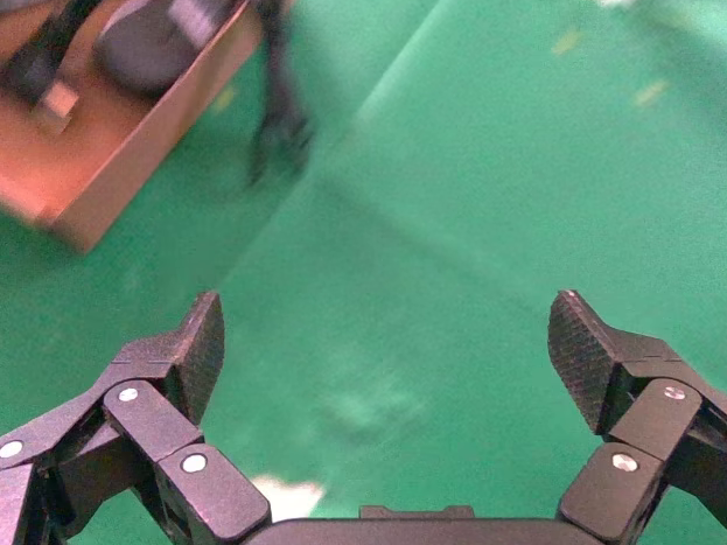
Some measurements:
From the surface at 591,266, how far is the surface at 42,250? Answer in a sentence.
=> The surface at 42,250 lies at a distance from the surface at 591,266 of about 35.8 centimeters.
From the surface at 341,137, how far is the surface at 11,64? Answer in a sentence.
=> The surface at 11,64 lies at a distance from the surface at 341,137 of about 22.7 centimeters.
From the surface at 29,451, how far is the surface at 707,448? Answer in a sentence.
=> The surface at 707,448 lies at a distance from the surface at 29,451 of about 12.7 centimeters.
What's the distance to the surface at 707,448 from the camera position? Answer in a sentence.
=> The camera sees the surface at 707,448 at a depth of 10.0 centimeters.
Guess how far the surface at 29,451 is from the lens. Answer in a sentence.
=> The surface at 29,451 has a depth from the camera of 8.9 centimeters.
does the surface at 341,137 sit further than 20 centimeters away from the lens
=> yep
